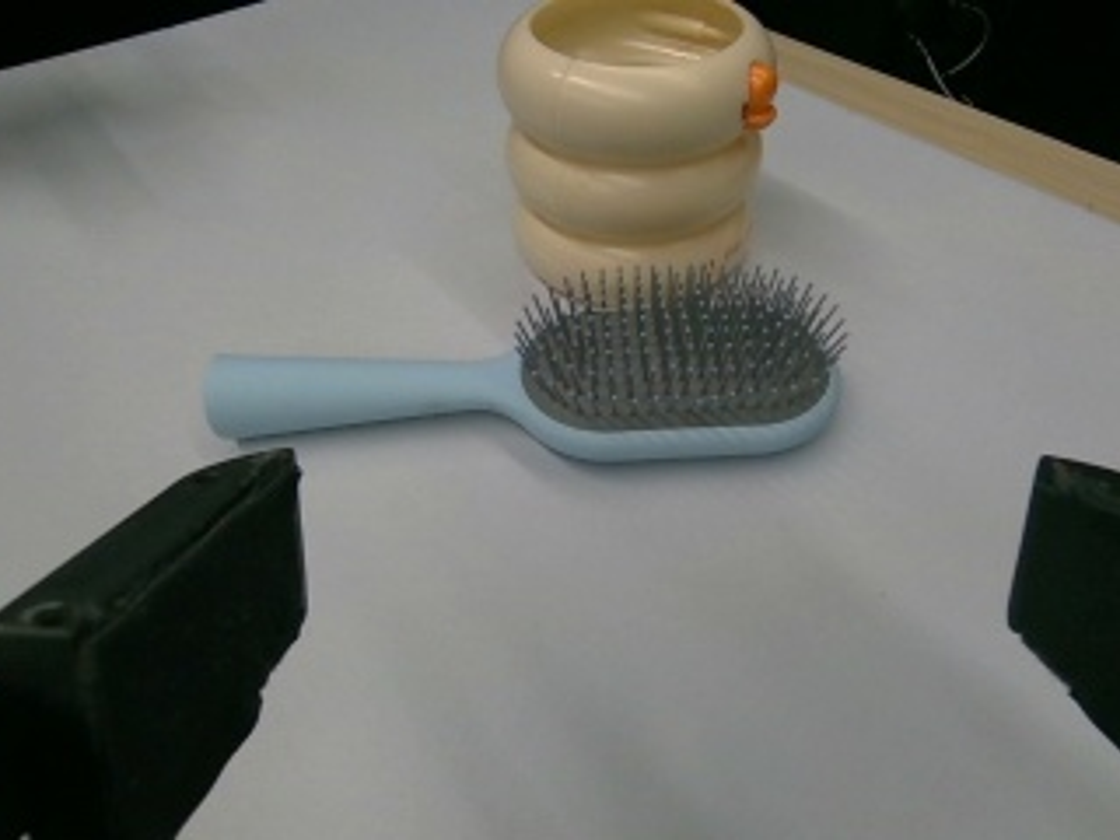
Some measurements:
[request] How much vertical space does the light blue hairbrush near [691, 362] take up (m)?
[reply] The light blue hairbrush near [691, 362] rises 0.025 m from the table.
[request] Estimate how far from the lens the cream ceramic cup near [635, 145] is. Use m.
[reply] As far as I can tell, the cream ceramic cup near [635, 145] is 0.260 m from the camera.
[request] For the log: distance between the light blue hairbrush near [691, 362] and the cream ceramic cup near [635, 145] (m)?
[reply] A string stretched from the light blue hairbrush near [691, 362] to the cream ceramic cup near [635, 145] would measure 0.077 m.
